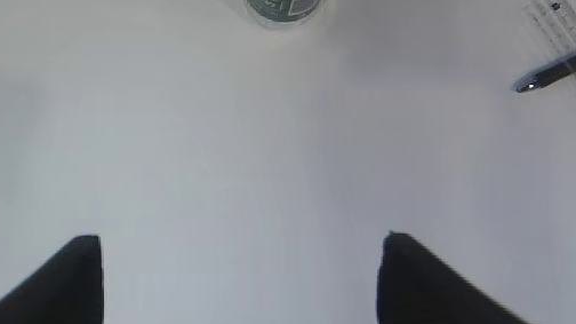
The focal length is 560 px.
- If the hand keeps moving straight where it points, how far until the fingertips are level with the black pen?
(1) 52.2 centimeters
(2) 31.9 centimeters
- 2
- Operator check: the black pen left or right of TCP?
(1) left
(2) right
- 2
